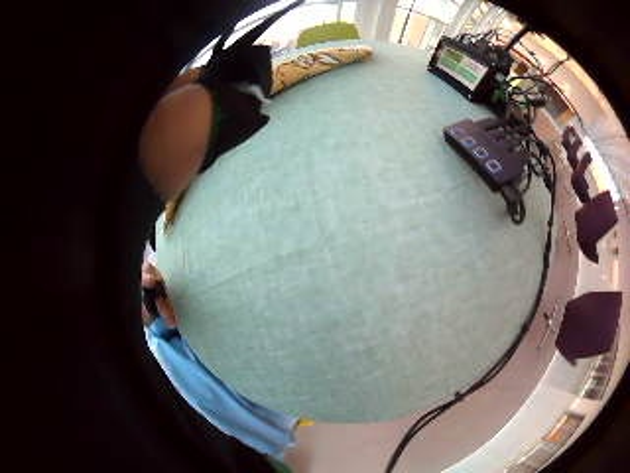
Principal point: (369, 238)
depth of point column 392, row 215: 0.132 metres.
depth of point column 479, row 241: 0.135 metres.
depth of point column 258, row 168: 0.131 metres.
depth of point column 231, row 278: 0.114 metres.
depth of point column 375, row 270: 0.125 metres.
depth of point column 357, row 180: 0.135 metres.
